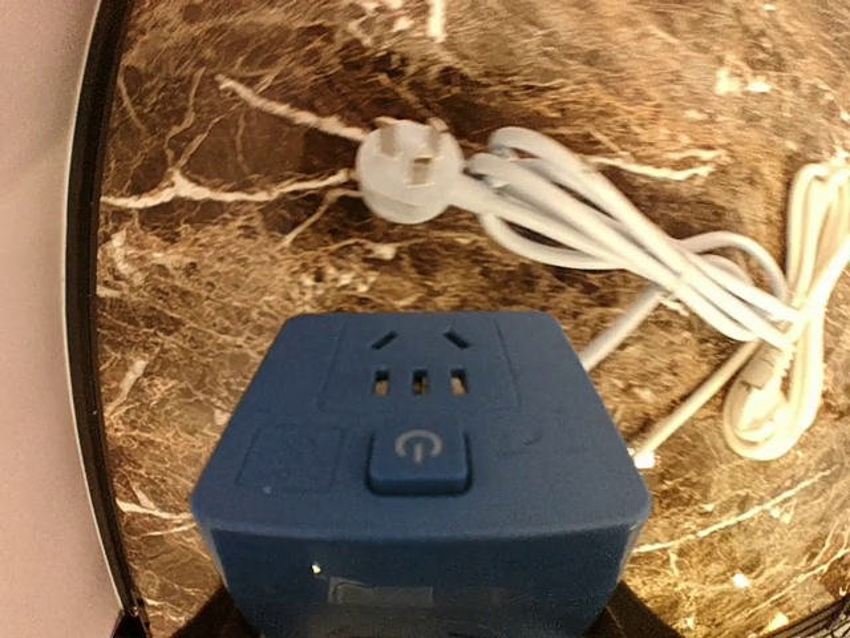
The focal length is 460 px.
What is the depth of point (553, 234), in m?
0.161
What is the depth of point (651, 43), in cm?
16.5
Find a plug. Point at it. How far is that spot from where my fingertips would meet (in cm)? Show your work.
Where the fingertips would meet: at (425, 561), depth ≈ 9.2 cm
Plug: at (408, 165), depth ≈ 15.1 cm
Ahead = object depth − fingertip depth = 15.1 − 9.2 = 5.9 cm
Right of the fingertips ≈ -0.4 cm
Down from the fingertips ≈ -10.7 cm
Total distance = √(ahead² + right² + down²) = √(5.9² + (-0.4)² + (-10.7)²) = 12.2 cm
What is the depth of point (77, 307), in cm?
21.6
